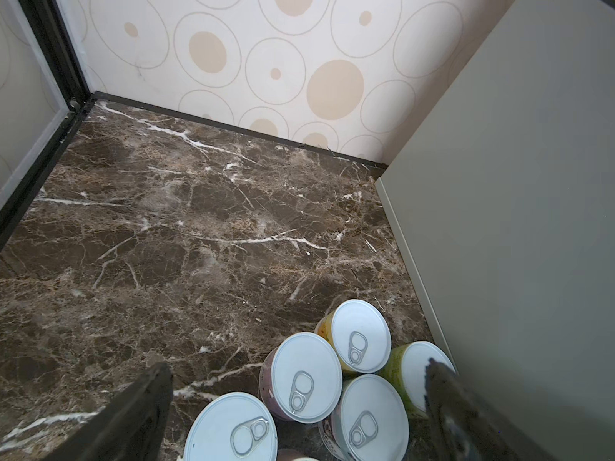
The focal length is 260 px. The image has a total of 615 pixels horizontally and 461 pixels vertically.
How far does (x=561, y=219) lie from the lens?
25.8 centimetres

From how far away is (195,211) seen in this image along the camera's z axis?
0.371m

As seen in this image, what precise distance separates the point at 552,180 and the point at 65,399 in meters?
0.510

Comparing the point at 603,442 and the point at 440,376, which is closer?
the point at 440,376

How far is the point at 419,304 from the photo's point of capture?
1.384 ft

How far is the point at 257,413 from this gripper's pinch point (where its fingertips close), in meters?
0.174

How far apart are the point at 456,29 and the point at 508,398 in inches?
19.03

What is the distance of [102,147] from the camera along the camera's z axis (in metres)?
0.374

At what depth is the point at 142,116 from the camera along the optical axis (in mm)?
426

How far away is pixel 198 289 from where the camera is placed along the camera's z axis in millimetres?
320

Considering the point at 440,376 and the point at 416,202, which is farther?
the point at 416,202

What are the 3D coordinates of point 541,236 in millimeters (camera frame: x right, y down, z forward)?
(239, 6, 273)

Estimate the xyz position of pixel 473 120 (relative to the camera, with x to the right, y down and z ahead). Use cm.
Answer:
(21.4, -13.3, 34.1)

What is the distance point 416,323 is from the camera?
40.2 cm

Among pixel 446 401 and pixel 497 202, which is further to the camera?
pixel 497 202

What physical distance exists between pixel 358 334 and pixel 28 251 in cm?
38.5

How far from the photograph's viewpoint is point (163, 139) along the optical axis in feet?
1.370

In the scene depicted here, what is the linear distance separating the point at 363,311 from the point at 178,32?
464 mm

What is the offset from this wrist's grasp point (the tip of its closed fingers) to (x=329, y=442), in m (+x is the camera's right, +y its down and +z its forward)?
(0.027, 0.159, 0.180)

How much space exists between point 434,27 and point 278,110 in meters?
0.281

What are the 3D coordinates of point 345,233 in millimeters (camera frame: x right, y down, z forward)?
(64, 5, 445)

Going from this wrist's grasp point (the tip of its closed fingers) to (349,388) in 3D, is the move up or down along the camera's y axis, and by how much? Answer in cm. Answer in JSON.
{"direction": "down", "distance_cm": 9.8}

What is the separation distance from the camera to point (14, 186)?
34.5 centimetres

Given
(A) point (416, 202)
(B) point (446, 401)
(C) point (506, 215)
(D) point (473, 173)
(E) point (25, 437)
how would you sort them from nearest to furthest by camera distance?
(B) point (446, 401)
(E) point (25, 437)
(C) point (506, 215)
(D) point (473, 173)
(A) point (416, 202)

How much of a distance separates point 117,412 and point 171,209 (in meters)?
0.335

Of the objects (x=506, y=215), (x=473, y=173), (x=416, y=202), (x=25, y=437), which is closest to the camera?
(x=25, y=437)

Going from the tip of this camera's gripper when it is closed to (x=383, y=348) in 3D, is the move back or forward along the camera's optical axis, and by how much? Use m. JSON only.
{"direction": "forward", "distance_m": 0.205}
